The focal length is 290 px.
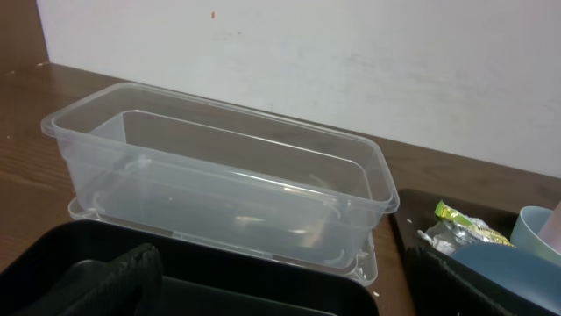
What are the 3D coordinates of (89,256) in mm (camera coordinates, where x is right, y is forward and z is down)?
(-169, 246, 86)

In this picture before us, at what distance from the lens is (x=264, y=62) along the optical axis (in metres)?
0.563

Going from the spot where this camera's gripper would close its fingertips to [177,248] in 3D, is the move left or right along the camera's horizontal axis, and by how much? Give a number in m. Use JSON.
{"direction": "left", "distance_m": 0.088}

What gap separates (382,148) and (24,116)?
61.1cm

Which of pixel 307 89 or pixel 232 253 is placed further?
pixel 307 89

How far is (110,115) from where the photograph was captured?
0.319 m

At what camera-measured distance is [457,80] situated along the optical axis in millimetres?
548

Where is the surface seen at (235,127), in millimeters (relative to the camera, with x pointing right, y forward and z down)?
(-59, 351, -38)

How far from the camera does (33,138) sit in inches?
15.15

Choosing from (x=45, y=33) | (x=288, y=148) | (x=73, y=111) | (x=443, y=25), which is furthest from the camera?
(x=45, y=33)

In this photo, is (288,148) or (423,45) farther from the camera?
(423,45)

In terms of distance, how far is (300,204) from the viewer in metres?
0.251

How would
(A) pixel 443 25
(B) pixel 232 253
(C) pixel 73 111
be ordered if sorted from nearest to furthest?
(B) pixel 232 253, (C) pixel 73 111, (A) pixel 443 25

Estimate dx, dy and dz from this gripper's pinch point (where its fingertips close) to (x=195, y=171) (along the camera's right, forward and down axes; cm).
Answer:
(-7.3, 14.6, -2.3)

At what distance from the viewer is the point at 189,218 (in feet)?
0.919

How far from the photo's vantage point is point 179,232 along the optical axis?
29.1cm

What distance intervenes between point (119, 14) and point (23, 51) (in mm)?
203

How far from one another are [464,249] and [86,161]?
0.379 meters

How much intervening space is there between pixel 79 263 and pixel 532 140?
794 millimetres

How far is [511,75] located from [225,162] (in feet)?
1.829

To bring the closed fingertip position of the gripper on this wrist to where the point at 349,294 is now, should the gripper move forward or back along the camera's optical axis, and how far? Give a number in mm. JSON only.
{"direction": "forward", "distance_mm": 143}

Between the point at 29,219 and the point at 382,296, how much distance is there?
35.8cm

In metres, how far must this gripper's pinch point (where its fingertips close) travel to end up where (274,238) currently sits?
0.192

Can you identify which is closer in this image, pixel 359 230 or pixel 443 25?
pixel 359 230

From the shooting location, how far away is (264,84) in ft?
1.921

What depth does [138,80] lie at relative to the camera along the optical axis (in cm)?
60.5

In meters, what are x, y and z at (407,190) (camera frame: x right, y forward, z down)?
(0.196, 0.448, 0.049)
